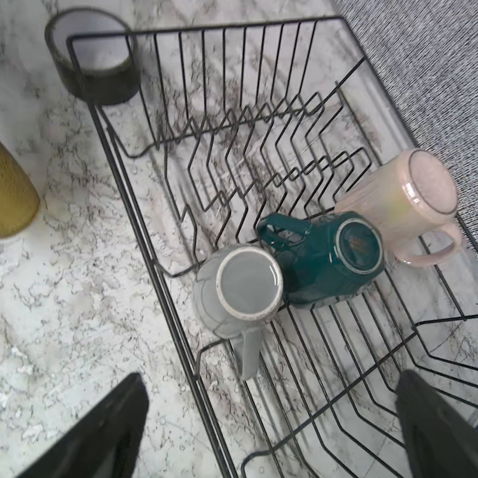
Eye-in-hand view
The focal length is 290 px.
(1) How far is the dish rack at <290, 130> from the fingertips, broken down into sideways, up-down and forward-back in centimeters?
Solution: 2.4 centimeters to the right, 0.7 centimeters up and 41.2 centimeters forward.
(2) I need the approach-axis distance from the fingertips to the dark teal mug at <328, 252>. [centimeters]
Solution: 15.2 centimeters.
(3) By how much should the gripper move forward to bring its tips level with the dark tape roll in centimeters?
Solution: 31.4 centimeters.
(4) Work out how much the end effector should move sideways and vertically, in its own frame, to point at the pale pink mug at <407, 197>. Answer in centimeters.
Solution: 13.4 centimeters to the right and 2.1 centimeters down.
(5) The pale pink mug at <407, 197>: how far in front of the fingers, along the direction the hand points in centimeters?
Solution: 21.6 centimeters.
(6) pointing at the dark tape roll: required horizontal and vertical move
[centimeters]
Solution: 19.0 centimeters to the left and 7.8 centimeters up.
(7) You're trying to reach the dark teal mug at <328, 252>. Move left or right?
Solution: Right.
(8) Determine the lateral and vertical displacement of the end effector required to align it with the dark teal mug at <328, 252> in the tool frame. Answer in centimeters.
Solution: 4.6 centimeters to the right and 4.3 centimeters down.
